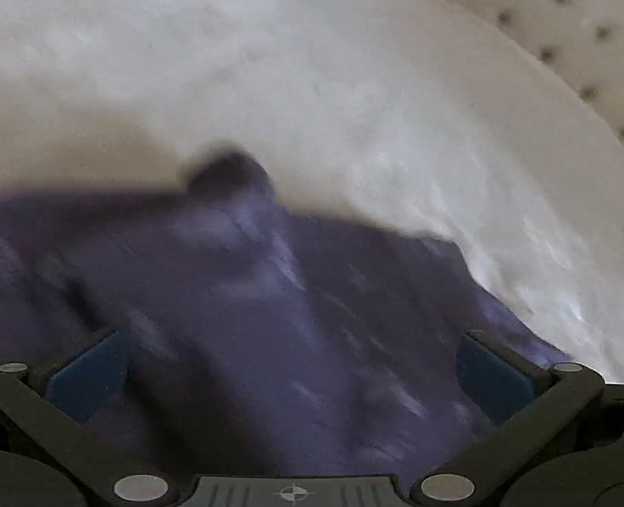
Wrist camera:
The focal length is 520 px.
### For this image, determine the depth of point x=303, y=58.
52.9cm

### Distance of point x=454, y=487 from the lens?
6.4cm

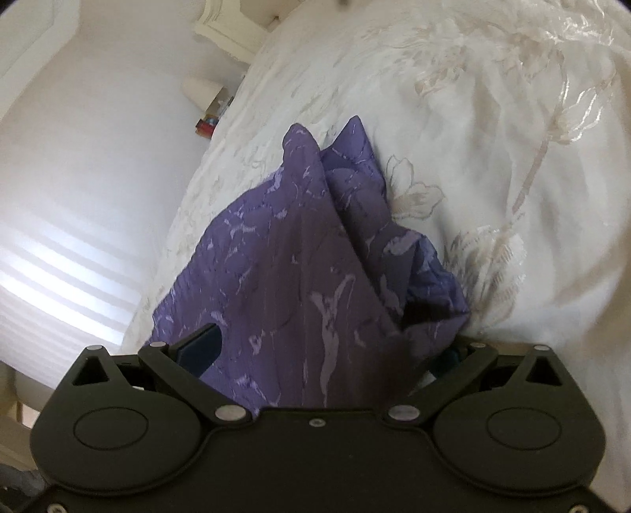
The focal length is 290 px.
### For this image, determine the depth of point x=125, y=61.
126.0cm

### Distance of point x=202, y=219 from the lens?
59.8cm

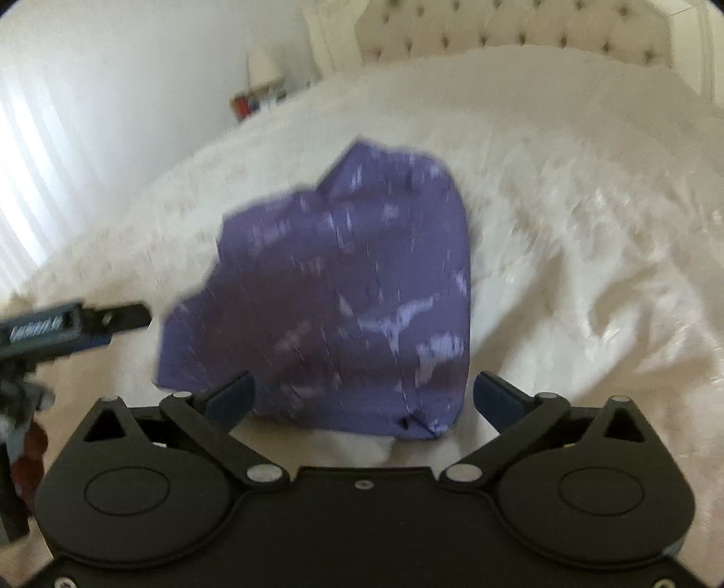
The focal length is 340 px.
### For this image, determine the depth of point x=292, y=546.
4.2cm

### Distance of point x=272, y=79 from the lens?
151.3cm

